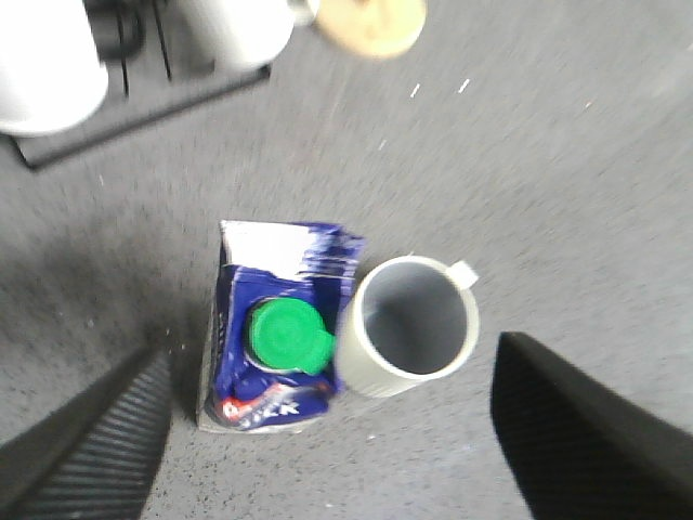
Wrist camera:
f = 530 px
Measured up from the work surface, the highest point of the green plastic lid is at 20 cm.
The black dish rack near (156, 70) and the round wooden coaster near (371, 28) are 23 cm apart.
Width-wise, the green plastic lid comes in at 4 cm.
